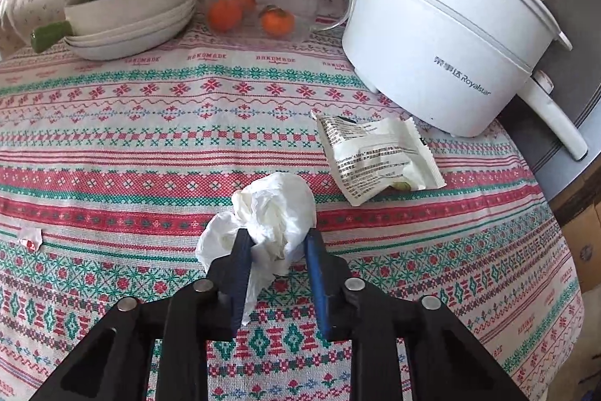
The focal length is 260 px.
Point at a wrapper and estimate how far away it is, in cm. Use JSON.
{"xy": [378, 157], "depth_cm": 17.1}
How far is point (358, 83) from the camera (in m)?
0.251
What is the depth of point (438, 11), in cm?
14.2
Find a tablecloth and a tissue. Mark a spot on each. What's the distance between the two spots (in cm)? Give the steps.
Tablecloth: at (121, 149), depth ≈ 15.9 cm
Tissue: at (275, 211), depth ≈ 10.7 cm
Gap in the image plane ≈ 11.6 cm
Depth gap = 15.9 − 10.7 = 5.2 cm
Total distance = √(gap in the image plane² + depth gap²) = √(11.6² + 5.2²) = 12.7 cm
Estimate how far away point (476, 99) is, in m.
0.179
